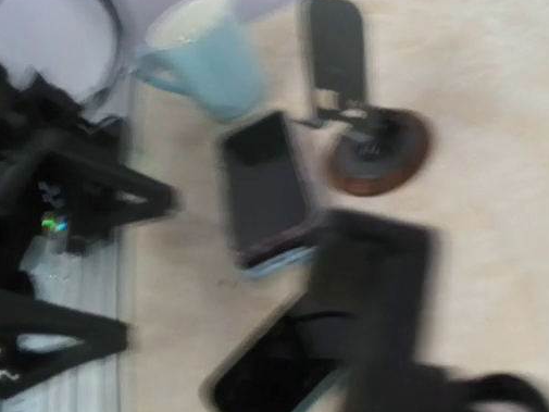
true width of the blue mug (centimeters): 12.0
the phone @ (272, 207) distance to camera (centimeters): 43.0
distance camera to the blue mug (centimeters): 46.0
